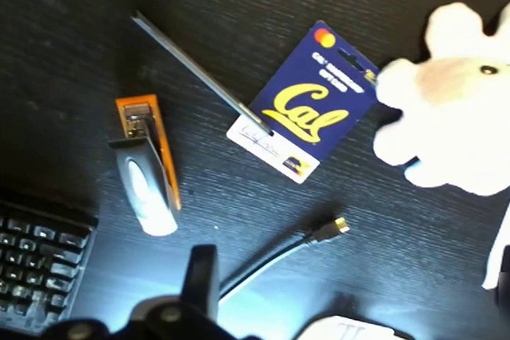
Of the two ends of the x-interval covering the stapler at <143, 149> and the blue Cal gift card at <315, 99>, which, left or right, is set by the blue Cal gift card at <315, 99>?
Right.

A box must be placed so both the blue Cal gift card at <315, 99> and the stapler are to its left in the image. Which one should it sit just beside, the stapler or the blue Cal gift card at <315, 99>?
The blue Cal gift card.

